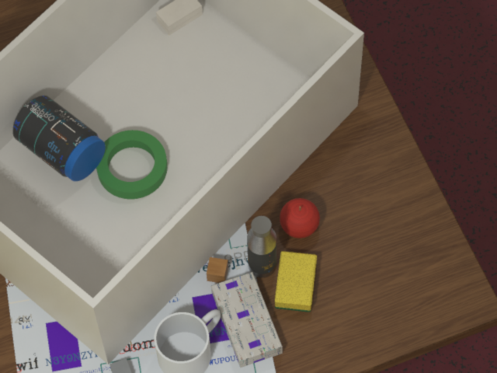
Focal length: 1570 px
Work out how far the box @ (246, 319) is from the camera's viewpoint. Round it.
Around 2.4 m
The mug @ (185, 342) — depth? Round it.
Around 2.4 m
Would you say the cube @ (217, 270) sits under 1 m away from the camera?
No
distance from camera to the sponge @ (295, 281)? Round it.
Around 2.4 m
